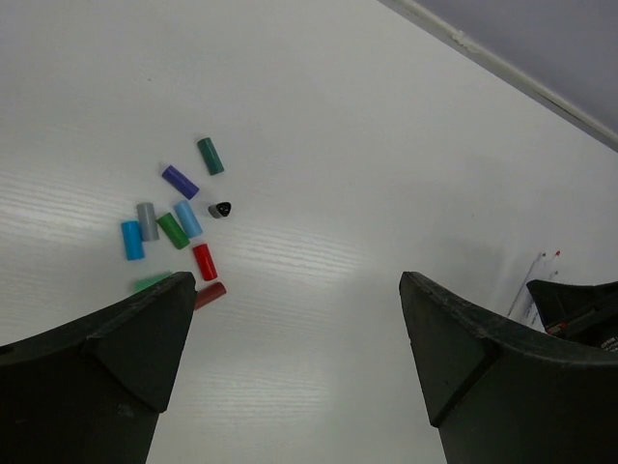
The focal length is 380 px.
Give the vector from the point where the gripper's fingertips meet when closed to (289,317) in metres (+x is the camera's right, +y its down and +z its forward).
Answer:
(-0.016, 0.059, 0.207)

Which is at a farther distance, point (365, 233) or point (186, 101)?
point (365, 233)

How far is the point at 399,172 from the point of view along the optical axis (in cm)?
41.7

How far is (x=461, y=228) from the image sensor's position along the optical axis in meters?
0.461

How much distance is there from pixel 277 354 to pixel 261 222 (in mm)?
123

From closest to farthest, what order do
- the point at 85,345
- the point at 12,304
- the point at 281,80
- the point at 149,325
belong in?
1. the point at 85,345
2. the point at 149,325
3. the point at 12,304
4. the point at 281,80

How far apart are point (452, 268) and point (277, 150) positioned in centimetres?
25.4

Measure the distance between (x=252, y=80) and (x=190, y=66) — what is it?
0.054 m

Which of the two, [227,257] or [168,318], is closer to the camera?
[168,318]

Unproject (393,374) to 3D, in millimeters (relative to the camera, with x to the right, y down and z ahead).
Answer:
(89, 150, 412)

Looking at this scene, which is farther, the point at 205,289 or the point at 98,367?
the point at 205,289

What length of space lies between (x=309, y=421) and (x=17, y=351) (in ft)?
1.103

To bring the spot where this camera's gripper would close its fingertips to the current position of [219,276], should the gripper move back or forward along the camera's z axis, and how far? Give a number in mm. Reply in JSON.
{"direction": "forward", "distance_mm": 178}

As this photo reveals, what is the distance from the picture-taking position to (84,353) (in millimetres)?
79

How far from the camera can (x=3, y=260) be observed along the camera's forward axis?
259 mm

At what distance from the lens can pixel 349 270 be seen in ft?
1.271

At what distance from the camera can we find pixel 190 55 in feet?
1.041

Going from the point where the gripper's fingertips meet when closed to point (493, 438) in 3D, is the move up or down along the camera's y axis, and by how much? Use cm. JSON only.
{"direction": "down", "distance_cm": 2.5}

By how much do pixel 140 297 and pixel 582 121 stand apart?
712mm

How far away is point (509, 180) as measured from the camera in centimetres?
50.2

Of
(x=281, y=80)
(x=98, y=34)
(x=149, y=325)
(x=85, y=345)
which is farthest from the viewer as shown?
(x=281, y=80)

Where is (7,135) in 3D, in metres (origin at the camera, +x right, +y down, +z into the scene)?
(-0.212, -0.071, 0.261)

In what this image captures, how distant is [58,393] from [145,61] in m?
0.300

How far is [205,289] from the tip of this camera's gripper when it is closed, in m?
0.192

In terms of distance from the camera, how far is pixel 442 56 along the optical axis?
449 millimetres

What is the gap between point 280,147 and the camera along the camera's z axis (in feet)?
1.161

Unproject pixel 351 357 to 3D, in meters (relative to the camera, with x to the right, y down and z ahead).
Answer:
(0.041, 0.123, 0.388)
